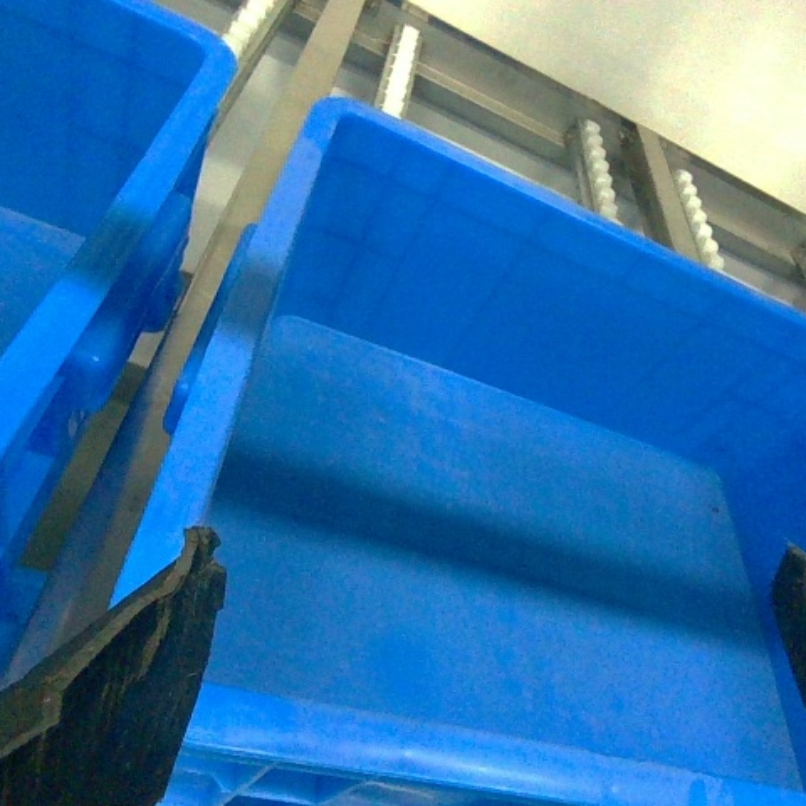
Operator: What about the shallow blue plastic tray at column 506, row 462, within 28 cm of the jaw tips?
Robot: no
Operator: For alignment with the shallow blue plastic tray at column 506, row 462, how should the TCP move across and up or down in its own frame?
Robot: right by 3.6 cm and down by 20.0 cm
